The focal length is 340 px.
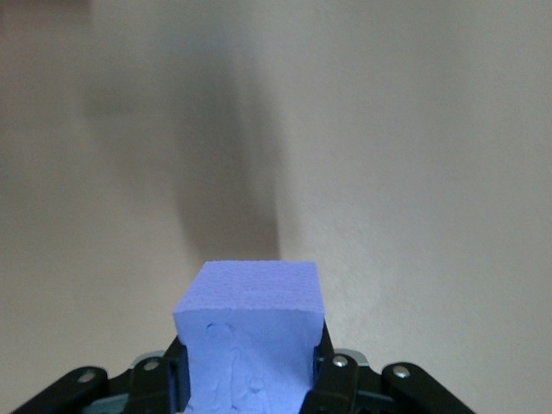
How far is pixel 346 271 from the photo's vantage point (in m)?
0.264

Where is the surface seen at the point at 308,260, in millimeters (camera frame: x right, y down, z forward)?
(24, 41, 263)

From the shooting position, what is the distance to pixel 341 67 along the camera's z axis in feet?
0.824

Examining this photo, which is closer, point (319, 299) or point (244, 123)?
point (319, 299)

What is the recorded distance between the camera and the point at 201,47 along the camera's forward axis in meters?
0.248

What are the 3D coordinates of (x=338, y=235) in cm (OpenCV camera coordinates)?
(4.7, 2.1, 26.2)

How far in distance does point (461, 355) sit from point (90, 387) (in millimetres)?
277

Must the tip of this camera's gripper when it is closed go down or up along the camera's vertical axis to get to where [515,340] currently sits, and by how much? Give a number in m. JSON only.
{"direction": "down", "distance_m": 0.048}

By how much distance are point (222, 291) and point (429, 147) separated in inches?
7.95

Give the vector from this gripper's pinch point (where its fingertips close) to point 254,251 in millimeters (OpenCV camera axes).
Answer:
(-8, -26, 98)

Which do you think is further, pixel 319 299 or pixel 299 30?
pixel 299 30

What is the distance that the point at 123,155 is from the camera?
255 mm

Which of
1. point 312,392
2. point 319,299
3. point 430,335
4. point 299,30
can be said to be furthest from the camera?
point 430,335

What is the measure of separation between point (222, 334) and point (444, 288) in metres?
0.211

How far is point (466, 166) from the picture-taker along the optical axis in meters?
0.258

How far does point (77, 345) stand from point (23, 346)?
0.139 feet

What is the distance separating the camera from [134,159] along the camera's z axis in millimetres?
255

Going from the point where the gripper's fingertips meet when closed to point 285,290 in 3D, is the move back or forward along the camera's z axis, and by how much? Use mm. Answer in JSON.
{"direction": "back", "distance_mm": 29}

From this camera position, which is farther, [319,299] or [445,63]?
[445,63]

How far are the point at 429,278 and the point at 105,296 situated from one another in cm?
25.9

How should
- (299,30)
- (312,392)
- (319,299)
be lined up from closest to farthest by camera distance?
(312,392) → (319,299) → (299,30)

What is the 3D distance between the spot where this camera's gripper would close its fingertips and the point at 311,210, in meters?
0.118

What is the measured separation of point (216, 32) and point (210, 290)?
0.200 m

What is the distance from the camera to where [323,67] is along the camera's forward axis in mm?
251

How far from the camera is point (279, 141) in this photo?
0.255m

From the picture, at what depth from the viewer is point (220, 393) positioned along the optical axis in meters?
0.127

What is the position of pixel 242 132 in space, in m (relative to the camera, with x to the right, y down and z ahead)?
(-0.027, -0.058, 0.254)
